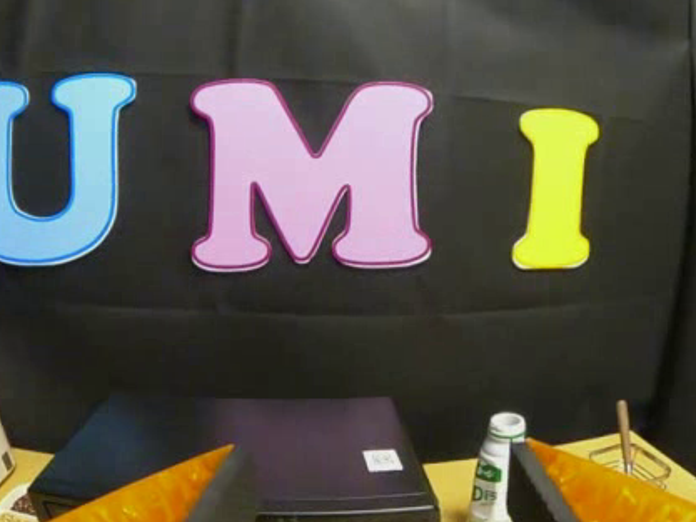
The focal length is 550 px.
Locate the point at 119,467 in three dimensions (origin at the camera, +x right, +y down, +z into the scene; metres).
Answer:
(-0.212, 0.221, 0.441)

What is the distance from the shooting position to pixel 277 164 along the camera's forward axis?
0.825 metres

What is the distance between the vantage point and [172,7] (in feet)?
2.542

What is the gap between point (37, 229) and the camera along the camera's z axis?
2.527 ft

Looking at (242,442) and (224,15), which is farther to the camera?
(224,15)

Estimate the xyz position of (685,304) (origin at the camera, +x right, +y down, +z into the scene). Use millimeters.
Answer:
(703, 119, 994)

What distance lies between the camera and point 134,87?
0.776 metres

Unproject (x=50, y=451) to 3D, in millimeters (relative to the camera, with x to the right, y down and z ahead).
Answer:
(-526, 391, 809)

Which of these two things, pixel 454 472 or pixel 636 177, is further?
pixel 636 177

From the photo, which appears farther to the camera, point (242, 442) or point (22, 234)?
point (22, 234)

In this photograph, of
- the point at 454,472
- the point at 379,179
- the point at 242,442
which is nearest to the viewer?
the point at 242,442

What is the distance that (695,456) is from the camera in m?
0.938

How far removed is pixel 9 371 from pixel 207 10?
0.763 meters

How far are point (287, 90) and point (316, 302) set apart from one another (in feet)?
1.268

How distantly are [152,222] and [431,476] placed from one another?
588mm

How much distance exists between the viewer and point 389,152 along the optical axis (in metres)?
0.854

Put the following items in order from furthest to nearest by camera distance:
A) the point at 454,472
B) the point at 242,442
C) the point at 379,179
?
the point at 379,179 → the point at 454,472 → the point at 242,442

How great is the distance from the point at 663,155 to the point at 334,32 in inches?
28.15

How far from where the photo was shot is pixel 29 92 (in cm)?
74.1

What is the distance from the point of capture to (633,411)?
40.25 inches

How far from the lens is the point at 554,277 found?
938 millimetres

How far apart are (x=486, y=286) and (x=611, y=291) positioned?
278mm

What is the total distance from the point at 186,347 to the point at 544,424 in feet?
2.223
